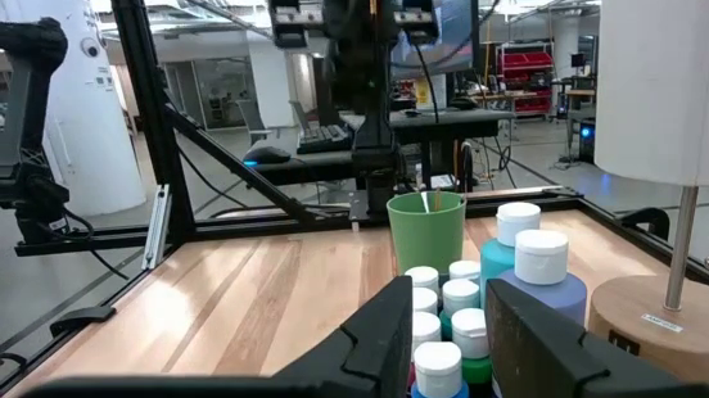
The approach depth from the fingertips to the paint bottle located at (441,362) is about 0.087m.
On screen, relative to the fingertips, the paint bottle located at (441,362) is lower.
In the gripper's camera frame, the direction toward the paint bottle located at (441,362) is down.
